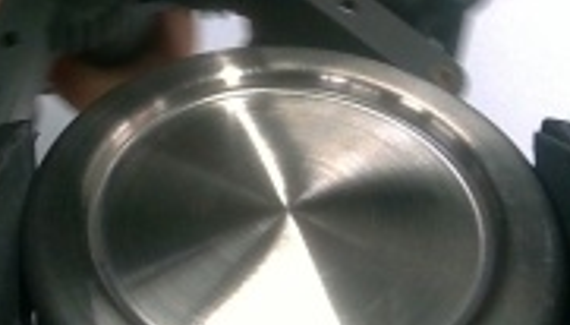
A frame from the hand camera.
Are the camera and the spot at (329, 298) separated by more than 0.1 meters? (Y/N) -> N
Please give distance of the spot at (562, 187) from the spot at (329, 298). Measure in meters. No need to be exact. -> about 0.03 meters
I'm trying to tell which is farther from the camera, the spot at (184, 266) or the spot at (291, 7). -> the spot at (291, 7)
